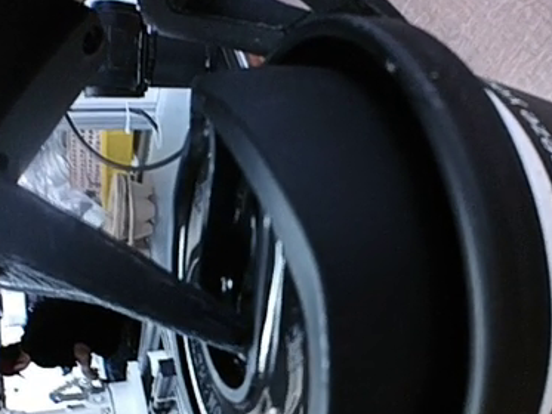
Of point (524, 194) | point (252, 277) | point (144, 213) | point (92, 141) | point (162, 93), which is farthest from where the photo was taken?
point (92, 141)

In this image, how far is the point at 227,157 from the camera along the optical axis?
71 millimetres

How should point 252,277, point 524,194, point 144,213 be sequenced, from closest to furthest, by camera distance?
point 524,194 < point 252,277 < point 144,213

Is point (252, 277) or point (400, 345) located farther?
point (252, 277)

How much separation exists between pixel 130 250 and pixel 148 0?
0.269ft

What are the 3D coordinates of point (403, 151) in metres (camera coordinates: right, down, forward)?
(0.015, -0.006, 0.056)

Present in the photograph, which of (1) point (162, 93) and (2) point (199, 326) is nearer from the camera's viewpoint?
(2) point (199, 326)

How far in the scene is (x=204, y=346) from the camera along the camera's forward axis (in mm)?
85

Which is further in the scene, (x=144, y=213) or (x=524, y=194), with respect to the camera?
(x=144, y=213)

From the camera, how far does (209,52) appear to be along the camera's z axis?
0.46 meters

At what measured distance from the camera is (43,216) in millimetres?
63

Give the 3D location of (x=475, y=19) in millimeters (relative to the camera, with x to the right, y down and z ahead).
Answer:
(79, -77, 182)

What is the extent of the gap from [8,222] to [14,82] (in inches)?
2.41

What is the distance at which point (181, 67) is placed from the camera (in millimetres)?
451

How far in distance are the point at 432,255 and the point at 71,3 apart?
10.6 cm

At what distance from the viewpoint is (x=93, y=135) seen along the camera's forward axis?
88.1 cm

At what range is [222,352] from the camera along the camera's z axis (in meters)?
0.08

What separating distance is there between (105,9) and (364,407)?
16.96 inches

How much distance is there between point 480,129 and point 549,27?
133 mm

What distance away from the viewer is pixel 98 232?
6.5 cm

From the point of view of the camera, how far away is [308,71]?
6.5 cm

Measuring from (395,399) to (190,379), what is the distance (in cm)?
5.5

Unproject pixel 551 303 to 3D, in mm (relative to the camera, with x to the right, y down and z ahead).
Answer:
(29, 10, 48)
